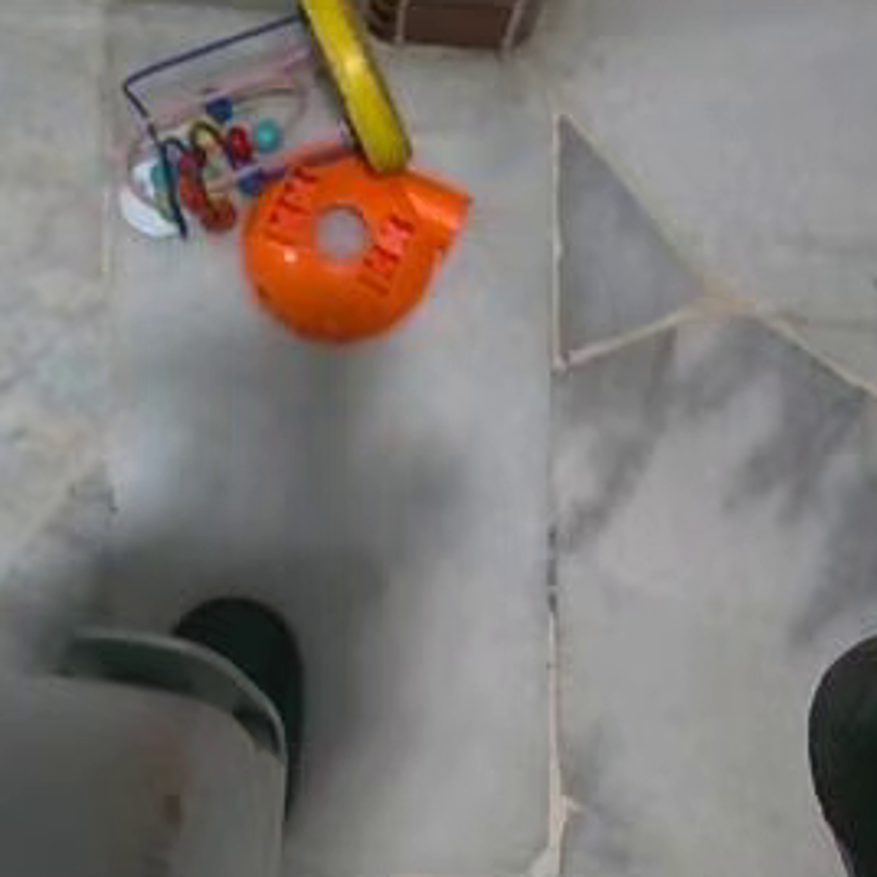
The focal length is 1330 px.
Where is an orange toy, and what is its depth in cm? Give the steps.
Location: (332, 292)
Edges: (262, 196), (428, 288)
Size in pixels = sqrt((428 - 262)^2 + (288 - 196)^2) = 190 px
True size: about 8.6 cm
Depth = focal length * true size / size in pixels = 1330 * 8.6 / 190 = 60.2 cm
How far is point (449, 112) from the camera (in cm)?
61.1
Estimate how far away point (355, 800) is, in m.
0.632
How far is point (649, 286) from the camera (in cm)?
61.9
